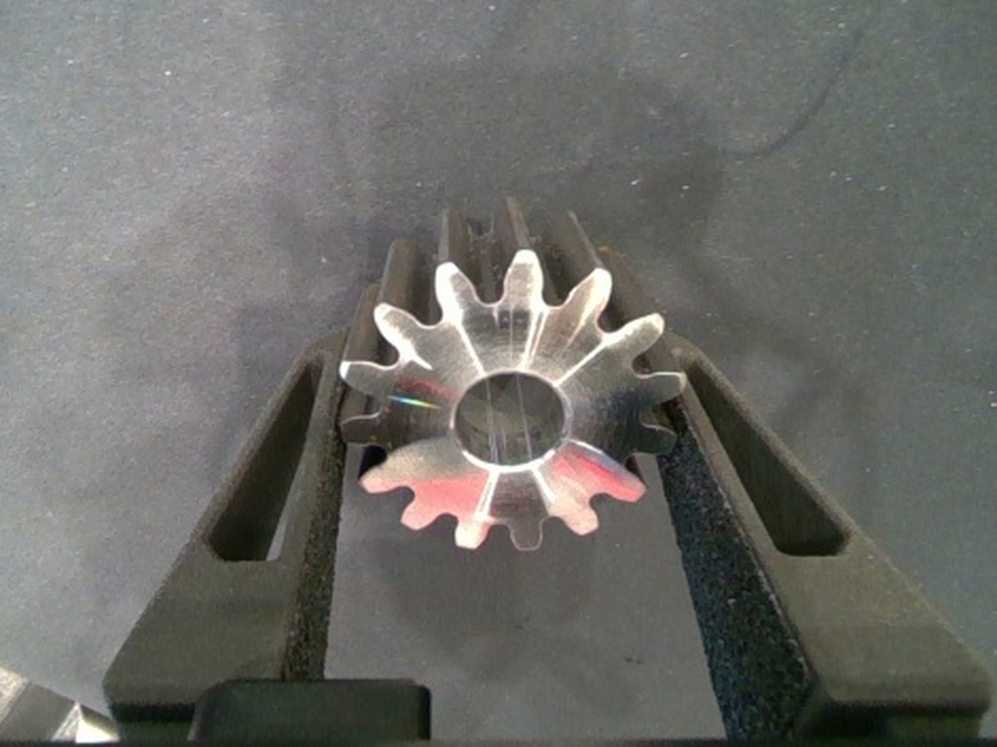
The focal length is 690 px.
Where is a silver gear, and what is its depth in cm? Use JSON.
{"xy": [517, 358], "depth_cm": 9.5}
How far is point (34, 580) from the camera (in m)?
0.186
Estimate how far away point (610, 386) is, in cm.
9.6
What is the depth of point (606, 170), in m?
0.128
